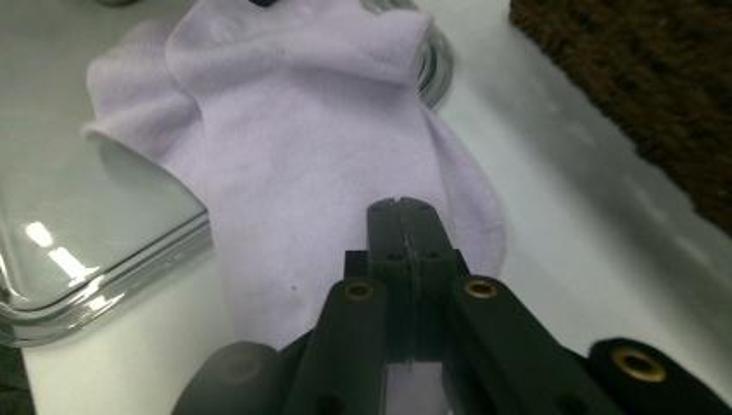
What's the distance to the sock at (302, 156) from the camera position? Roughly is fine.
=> 5 inches
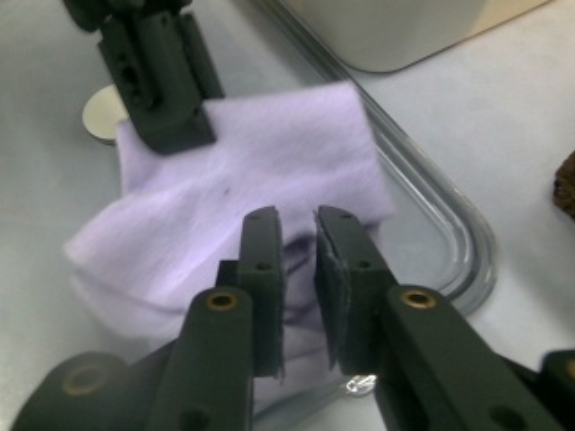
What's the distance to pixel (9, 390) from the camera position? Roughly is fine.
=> 5 inches
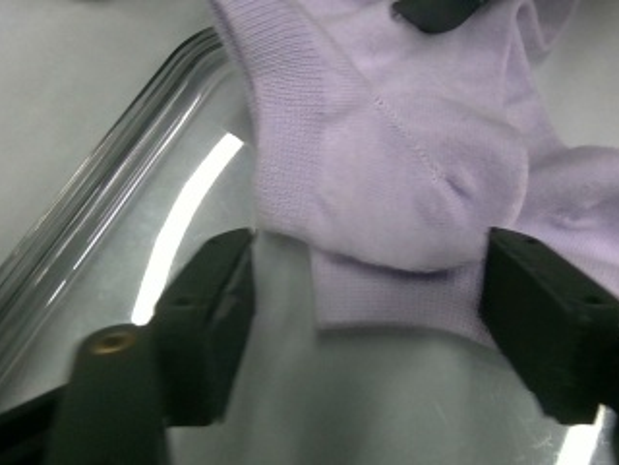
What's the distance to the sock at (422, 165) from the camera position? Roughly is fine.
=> 4 inches
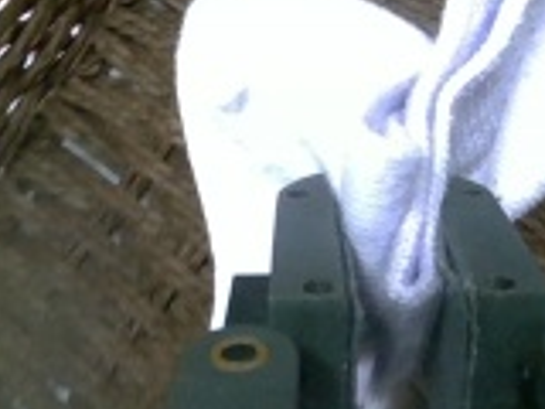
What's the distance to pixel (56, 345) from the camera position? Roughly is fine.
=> 8 inches
